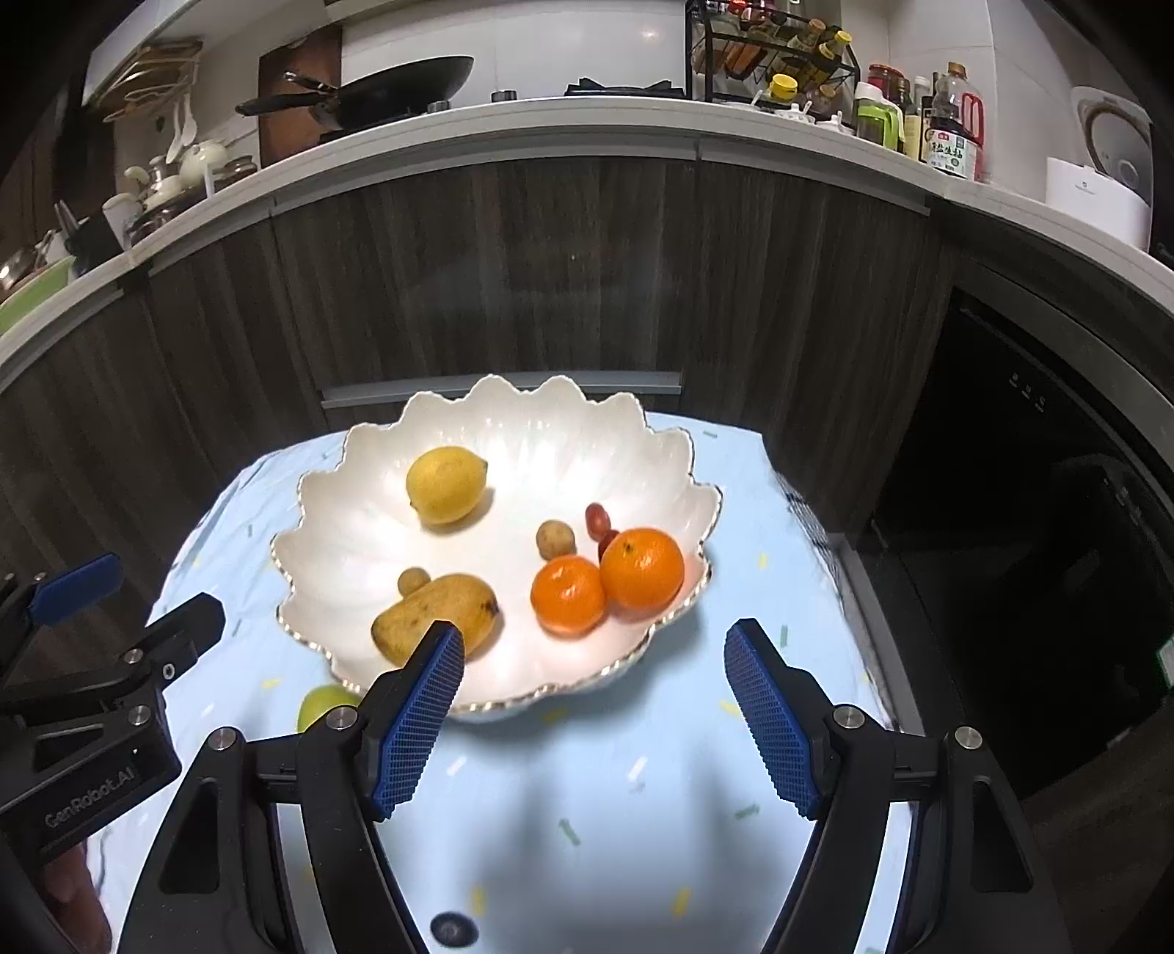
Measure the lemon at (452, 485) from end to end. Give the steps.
Physical span ~ 5.7 cm
Opposite edges: (406, 485), (485, 485)
Span in pixels = 485 - 406 = 79 px
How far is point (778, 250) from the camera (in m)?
0.49
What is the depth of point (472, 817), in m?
0.19
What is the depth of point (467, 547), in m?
0.32
